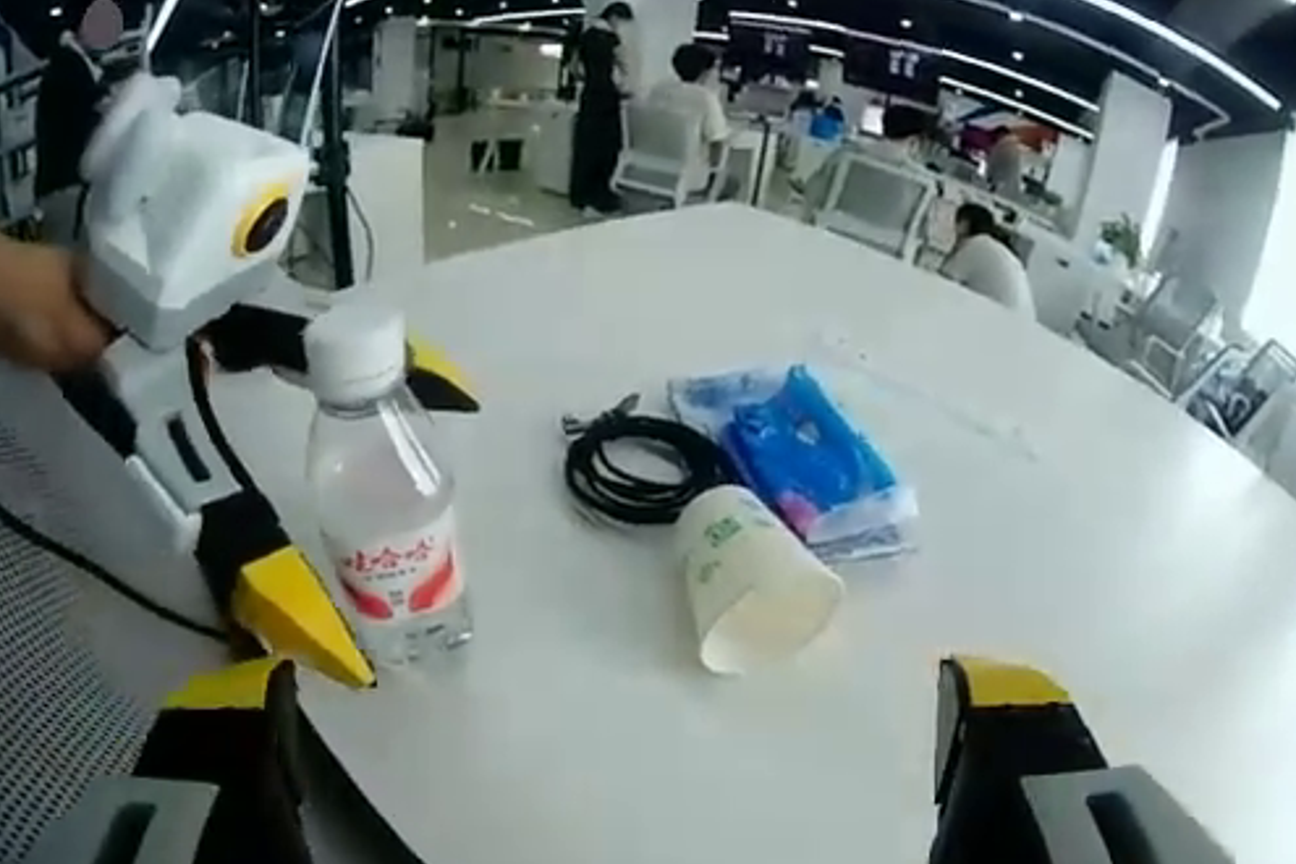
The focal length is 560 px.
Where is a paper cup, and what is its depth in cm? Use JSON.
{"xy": [747, 577], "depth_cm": 23.5}
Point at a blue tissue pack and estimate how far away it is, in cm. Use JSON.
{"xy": [797, 454], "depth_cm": 36.6}
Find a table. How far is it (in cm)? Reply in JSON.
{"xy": [870, 807], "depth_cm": 19.5}
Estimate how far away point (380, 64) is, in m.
4.431
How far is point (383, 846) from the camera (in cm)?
16.7
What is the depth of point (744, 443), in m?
0.388
